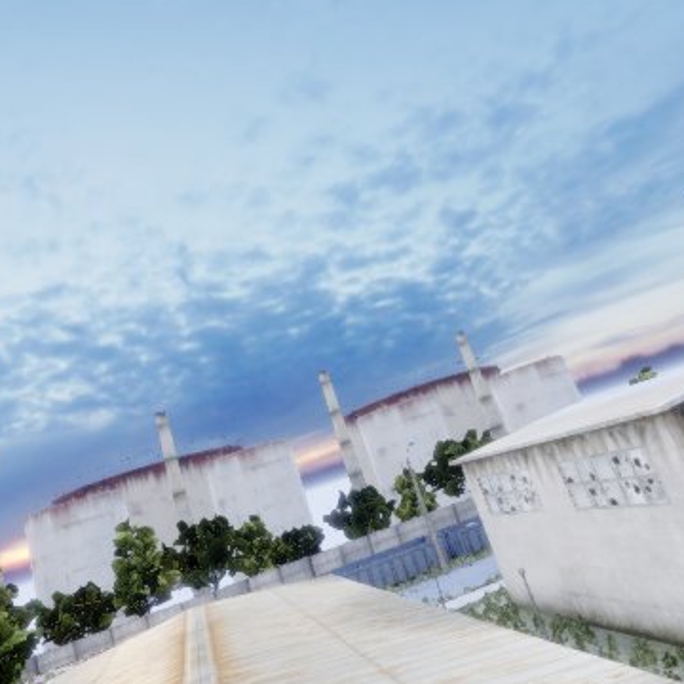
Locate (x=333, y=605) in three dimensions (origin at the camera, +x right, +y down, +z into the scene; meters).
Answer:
(-0.36, 8.95, 21.61)

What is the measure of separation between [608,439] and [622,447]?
63 cm

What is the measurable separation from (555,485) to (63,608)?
4752 cm

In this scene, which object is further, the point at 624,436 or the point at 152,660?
the point at 624,436

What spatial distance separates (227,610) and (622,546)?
15763 mm

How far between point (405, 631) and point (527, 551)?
1812 centimetres

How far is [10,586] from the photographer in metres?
30.9

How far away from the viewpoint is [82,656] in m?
50.3

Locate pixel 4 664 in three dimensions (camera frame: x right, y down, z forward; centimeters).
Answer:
(-1557, 1473, 2849)

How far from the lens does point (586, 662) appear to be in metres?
10.8

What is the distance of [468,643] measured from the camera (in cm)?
1342

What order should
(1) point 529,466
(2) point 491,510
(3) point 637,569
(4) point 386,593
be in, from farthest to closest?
(2) point 491,510 → (1) point 529,466 → (3) point 637,569 → (4) point 386,593

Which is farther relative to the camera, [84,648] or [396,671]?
[84,648]

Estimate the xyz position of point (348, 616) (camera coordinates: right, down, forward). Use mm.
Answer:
(136, 8194, 19002)

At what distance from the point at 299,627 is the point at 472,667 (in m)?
8.33

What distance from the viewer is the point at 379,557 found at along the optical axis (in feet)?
181

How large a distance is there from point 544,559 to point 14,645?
81.8 ft

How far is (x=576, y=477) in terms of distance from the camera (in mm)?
37424

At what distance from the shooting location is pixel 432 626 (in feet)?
51.3

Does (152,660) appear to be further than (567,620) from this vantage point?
No

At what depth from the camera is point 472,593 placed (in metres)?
40.6

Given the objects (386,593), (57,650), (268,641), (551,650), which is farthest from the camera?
(57,650)

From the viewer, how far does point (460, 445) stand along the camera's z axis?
6576 centimetres
